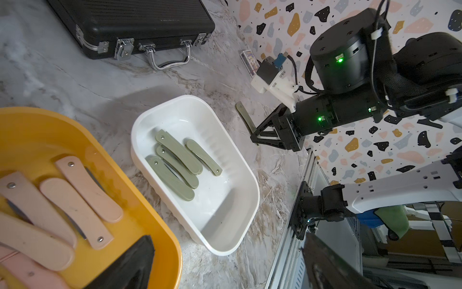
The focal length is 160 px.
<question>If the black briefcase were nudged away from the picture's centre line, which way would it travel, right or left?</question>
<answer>left</answer>
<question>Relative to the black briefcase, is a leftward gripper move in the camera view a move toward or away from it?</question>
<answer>toward</answer>
